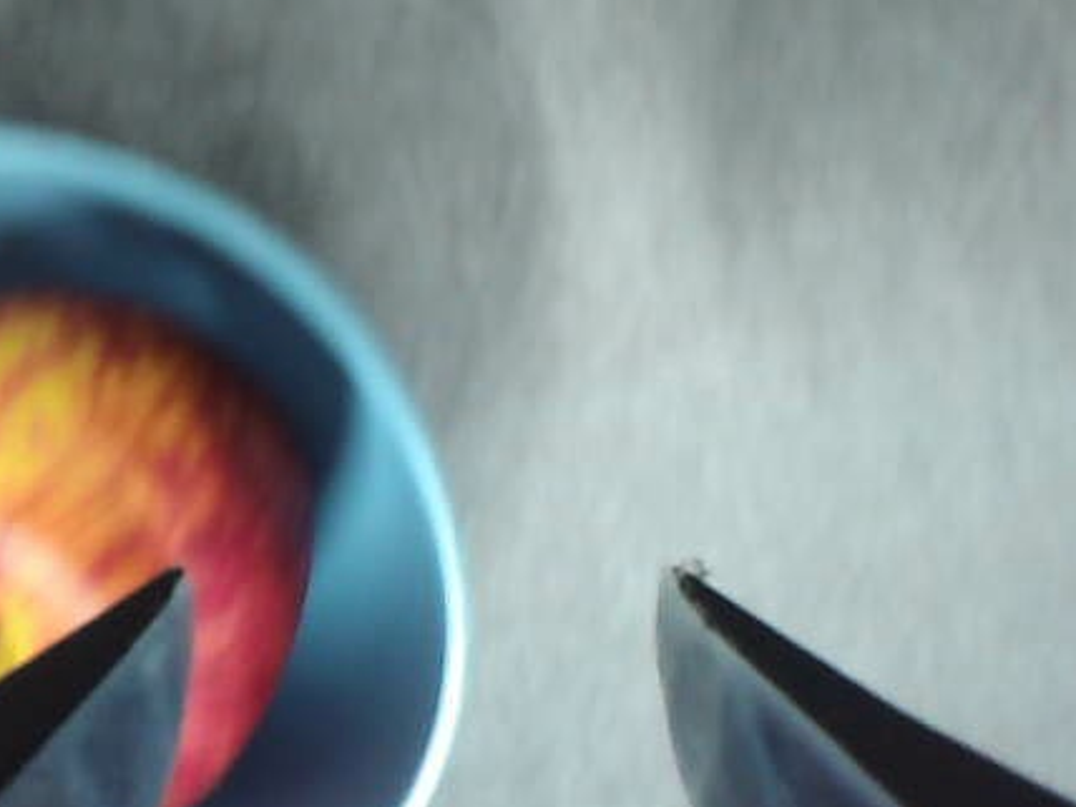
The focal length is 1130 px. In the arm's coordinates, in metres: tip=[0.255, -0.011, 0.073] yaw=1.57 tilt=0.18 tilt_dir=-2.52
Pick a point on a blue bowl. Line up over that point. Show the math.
Blue bowl: pixel (365, 383)
Spot straight below the gripper: (456, 504)
Gap right in the image ≈ -0.013 m
Gap up in the image ≈ 0.018 m
Image right, in the arm's axes = (cos(yaw), sin(yaw)) = (cos(1.57), sin(1.57)) = (0.001, 1.000)
Image up, in the arm's axes = (-sin(yaw), cos(yaw)) = (-1.000, 0.001)
Move = gap right × image right + gap up × image up = -0.013 × (0.001, 1.000) + 0.018 × (-1.000, 0.001) = (-0.018, -0.013) m
New position = tip + move = (0.255, -0.011) + (-0.018, -0.013) = (0.237, -0.024) m
Length of the move = √((-0.018)² + (-0.013)²) = 0.022 m
Already lined up (within 0.02 m)? 0.022 ≥ 0.02, so no
